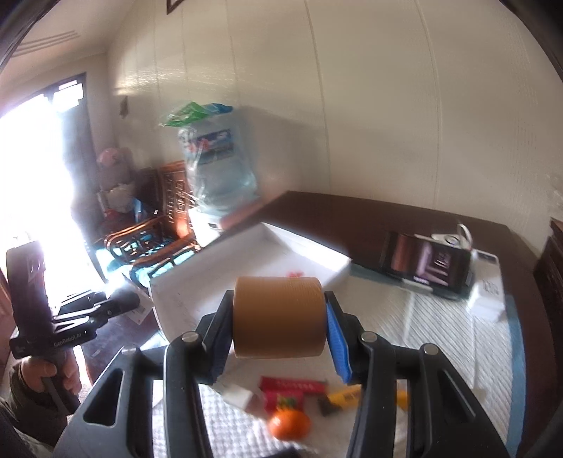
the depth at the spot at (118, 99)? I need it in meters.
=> 1.486 meters
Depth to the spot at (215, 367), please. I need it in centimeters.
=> 7.0 centimeters
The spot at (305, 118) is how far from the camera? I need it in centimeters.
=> 70.1 centimeters
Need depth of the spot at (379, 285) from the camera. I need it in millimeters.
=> 339 millimeters
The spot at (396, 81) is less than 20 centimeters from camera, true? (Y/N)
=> N
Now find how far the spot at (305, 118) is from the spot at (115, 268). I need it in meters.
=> 1.557 meters
